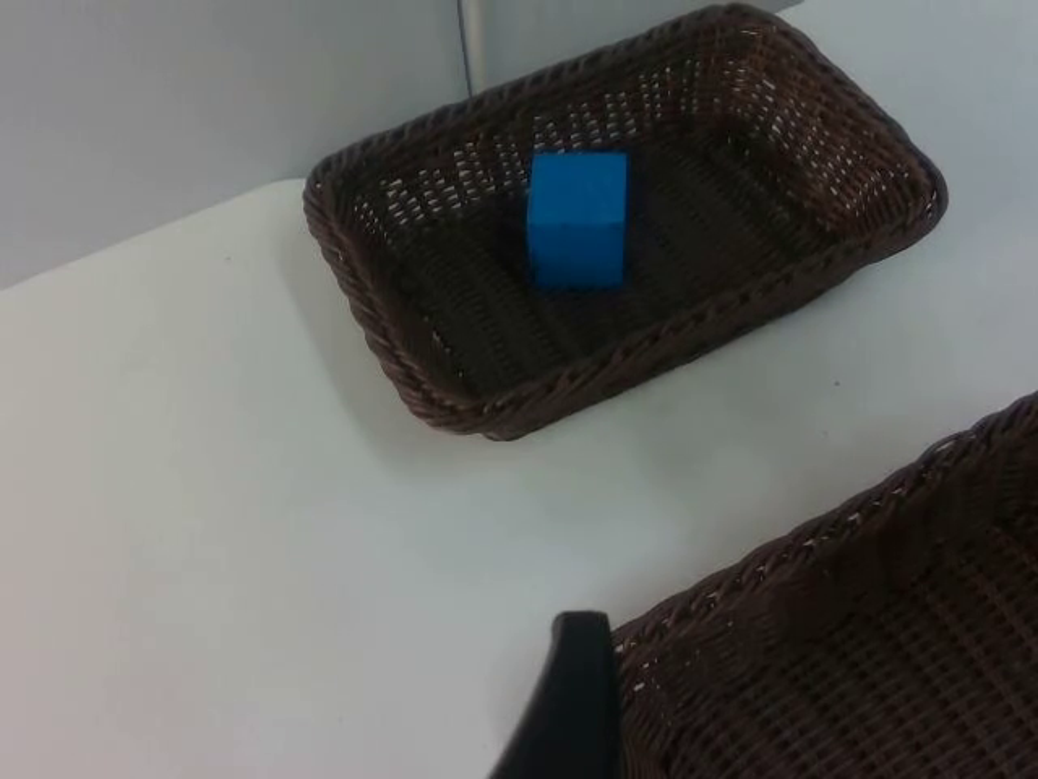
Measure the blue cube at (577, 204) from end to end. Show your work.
Real size ≈ 6.9 cm
Opposite edges: (577, 153), (577, 288)
Size in the image = 288 - 153 = 135 px
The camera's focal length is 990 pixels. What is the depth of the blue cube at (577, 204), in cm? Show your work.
Depth = focal length * real size / size in the image = 990 * 6.9 / 135 = 50.6 cm
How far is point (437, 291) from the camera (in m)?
0.54
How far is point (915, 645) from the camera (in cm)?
43.3
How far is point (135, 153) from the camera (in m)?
0.55
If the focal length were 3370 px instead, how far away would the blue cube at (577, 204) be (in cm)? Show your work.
Depth = focal length * real size / size in the image = 3370 * 6.9 / 135 = 172.2 cm
